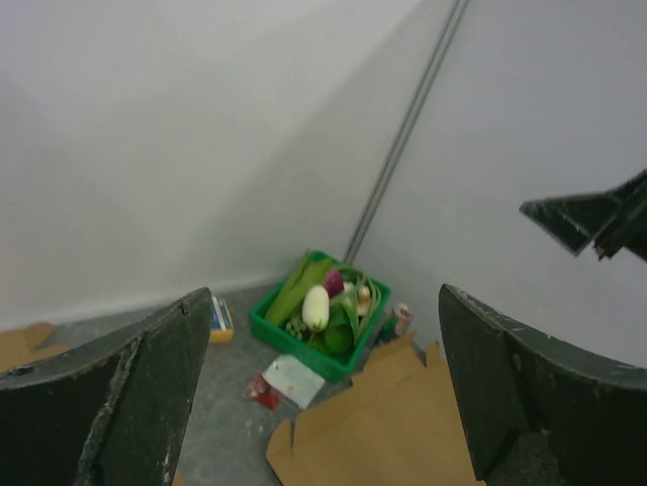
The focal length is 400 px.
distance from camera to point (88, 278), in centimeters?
Looks like 75.6 cm.
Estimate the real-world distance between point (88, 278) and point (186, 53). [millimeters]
They're about 457 mm apart.
